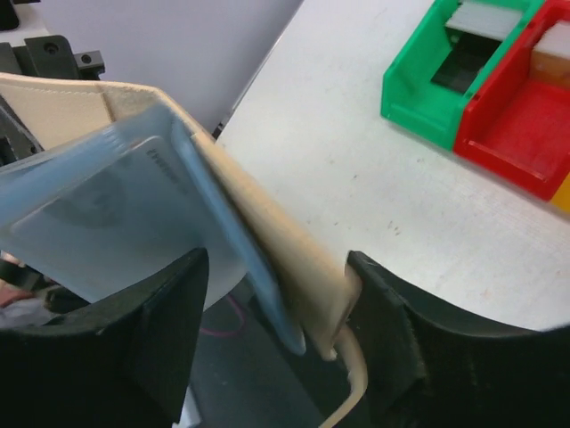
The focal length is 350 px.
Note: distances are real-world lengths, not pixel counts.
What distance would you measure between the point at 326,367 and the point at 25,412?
1.717ft

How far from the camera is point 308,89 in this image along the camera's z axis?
0.648 m

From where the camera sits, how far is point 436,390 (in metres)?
0.065

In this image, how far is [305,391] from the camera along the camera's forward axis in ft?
1.749

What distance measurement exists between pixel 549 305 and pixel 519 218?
0.101 m

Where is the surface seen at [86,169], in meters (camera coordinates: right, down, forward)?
(-0.070, -0.015, 0.125)

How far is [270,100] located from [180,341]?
2.129ft

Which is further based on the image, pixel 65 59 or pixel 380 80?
pixel 380 80

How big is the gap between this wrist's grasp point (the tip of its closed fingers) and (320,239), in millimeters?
427

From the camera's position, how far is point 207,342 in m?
0.674

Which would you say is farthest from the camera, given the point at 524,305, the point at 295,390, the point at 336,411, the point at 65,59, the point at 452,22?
the point at 295,390

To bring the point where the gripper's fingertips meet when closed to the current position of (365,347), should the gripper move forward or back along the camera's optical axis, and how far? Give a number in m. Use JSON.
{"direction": "back", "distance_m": 0.032}

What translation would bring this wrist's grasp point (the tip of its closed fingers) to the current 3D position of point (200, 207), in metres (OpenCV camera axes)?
(-0.032, -0.021, 0.000)

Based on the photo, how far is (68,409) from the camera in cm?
5.8

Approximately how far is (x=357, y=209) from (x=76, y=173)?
1.501 ft

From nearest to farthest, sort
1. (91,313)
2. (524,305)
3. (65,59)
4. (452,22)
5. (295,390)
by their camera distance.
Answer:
(91,313) → (65,59) → (524,305) → (452,22) → (295,390)

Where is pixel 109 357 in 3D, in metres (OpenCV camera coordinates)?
(-0.032, 0.027, 0.065)

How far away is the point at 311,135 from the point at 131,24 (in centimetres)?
36.1

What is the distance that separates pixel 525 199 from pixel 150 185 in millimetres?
436

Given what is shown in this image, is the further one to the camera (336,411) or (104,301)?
(336,411)

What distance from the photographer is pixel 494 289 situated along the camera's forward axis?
16.25 inches

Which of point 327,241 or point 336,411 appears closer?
point 336,411

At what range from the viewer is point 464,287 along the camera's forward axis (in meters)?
0.432

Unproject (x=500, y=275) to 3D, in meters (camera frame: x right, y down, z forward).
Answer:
(0.258, 0.075, 0.412)

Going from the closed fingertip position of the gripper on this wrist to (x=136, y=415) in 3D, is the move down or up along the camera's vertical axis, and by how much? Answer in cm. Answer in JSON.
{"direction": "down", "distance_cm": 2.8}

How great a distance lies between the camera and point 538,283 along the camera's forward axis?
15.31 inches

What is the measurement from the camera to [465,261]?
0.437 meters
